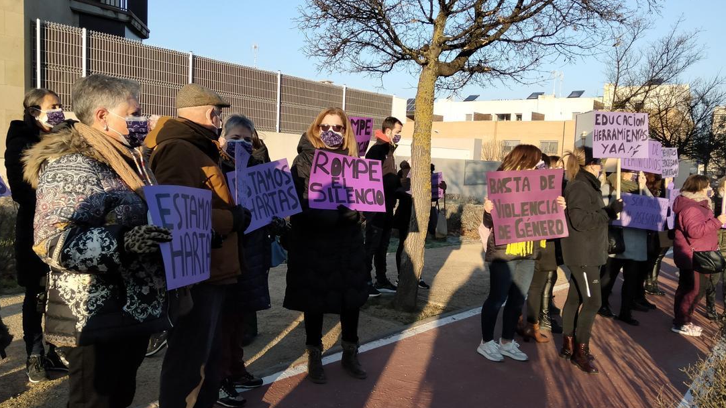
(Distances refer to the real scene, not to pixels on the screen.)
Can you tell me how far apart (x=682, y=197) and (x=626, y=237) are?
90 centimetres

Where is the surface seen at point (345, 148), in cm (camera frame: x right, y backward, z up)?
(-14, -477, 46)

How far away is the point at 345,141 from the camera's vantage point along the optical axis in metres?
4.76

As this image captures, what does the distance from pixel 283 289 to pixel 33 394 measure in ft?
13.0

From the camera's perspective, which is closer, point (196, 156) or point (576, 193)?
point (196, 156)

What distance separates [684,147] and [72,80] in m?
21.1

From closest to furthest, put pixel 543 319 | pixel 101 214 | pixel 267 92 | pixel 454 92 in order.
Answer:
pixel 101 214
pixel 543 319
pixel 454 92
pixel 267 92

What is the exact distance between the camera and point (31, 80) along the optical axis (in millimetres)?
17147

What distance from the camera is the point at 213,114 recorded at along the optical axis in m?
3.31

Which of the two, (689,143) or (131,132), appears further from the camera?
(689,143)

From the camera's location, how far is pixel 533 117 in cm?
7428

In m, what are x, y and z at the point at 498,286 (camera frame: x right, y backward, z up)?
(1.24, -5.24, -0.76)

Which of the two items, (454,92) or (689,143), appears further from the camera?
(689,143)

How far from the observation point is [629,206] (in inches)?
274

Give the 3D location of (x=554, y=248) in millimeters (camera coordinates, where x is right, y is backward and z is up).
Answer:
(2043, -6133, -481)

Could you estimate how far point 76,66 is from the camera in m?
18.3

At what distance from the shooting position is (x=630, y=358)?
227 inches

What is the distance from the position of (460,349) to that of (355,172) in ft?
7.22

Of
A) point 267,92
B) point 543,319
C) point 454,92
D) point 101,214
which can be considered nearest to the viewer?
point 101,214

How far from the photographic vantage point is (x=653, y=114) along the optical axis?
21.3 m

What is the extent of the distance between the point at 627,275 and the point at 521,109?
245 ft

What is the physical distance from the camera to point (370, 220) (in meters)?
6.56

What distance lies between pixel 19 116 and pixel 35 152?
17048 mm
